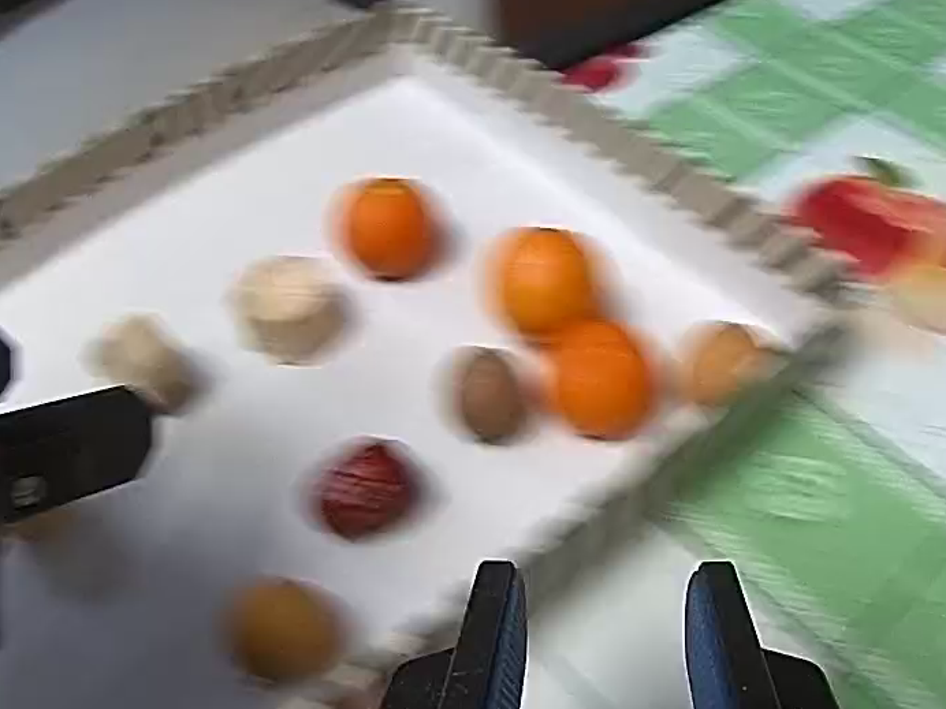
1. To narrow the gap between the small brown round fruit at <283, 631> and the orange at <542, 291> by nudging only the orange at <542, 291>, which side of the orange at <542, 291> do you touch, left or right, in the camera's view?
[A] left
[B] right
B
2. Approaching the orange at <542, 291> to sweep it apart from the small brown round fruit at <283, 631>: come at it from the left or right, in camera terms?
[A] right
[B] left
B
